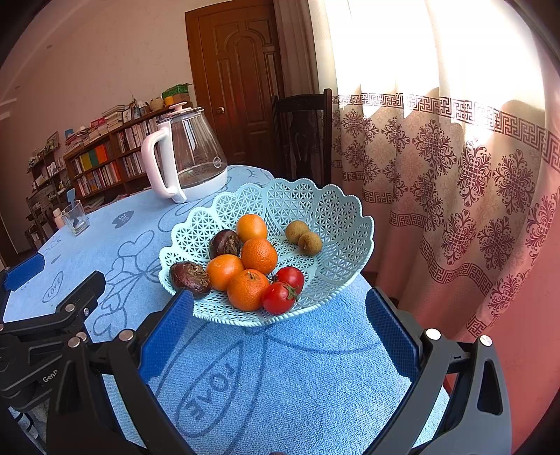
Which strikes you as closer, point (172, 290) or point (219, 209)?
point (172, 290)

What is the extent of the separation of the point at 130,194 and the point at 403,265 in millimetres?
2305

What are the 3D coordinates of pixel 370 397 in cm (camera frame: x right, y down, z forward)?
(6.3, 11.4, 10.2)

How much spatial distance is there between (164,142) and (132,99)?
1.864 m

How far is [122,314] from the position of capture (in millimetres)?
190

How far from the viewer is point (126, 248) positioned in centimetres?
29.9

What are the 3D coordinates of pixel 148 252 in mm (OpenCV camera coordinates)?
(-198, 35, 287)

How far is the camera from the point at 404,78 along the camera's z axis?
0.417 metres

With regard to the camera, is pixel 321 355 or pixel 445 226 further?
pixel 445 226

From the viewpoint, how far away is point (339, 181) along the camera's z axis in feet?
3.870

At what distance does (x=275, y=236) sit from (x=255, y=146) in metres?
1.829

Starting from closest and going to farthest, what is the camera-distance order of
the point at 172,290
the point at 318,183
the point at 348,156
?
1. the point at 172,290
2. the point at 348,156
3. the point at 318,183

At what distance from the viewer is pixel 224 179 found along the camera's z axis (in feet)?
1.492

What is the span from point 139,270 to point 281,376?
9.34 inches

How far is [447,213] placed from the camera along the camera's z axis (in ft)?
1.309

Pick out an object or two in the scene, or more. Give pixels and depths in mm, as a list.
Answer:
- patterned curtain (455, 157): 345 mm
- dark chair (303, 132): 1138 mm
- pale blue lattice fruit basket (336, 223): 242 mm

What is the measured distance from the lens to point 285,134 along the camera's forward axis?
4.215 ft

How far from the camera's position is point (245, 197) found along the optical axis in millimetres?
294
